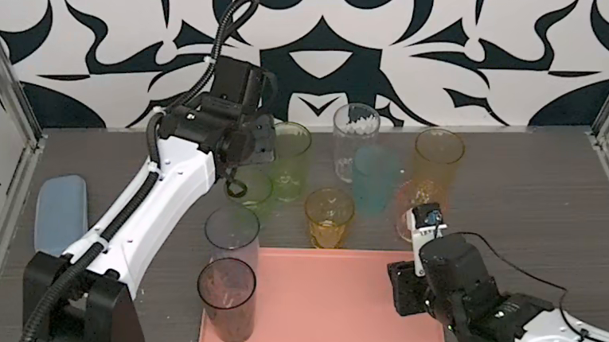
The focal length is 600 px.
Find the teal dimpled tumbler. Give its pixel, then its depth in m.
(376, 167), 1.059 m
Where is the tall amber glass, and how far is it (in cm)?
(439, 150), 102.8 cm
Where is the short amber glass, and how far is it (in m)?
(329, 213), 1.076 m
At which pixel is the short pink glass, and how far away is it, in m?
(416, 193), 1.064 m
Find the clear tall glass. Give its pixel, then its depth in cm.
(353, 130), 115.0 cm
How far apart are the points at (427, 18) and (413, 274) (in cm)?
53.2
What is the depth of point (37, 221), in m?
1.062
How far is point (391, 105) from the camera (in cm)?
125.1
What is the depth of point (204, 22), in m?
1.100
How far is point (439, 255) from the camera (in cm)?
68.0
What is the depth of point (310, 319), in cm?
96.2
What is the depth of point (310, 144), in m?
1.036
